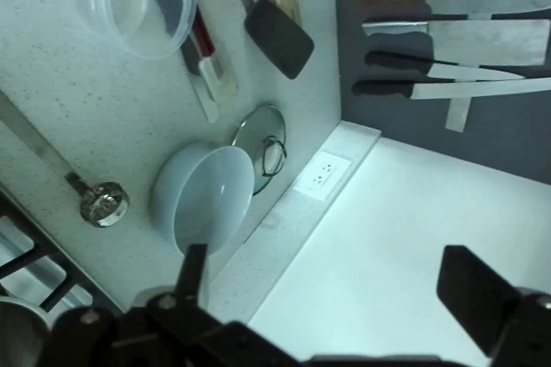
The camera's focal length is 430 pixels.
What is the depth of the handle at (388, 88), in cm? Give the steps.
True size ≈ 12.6 cm
Endpoints: (352, 87), (413, 89)
Size in pixels = √((413 − 352)² + (89 − 87)²) = 61 px
Depth = focal length × true size ÷ size in pixels = 430 × 12.6 ÷ 61 = 88.8 cm
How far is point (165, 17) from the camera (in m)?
0.503
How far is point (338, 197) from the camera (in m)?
0.916
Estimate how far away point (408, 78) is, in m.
0.823
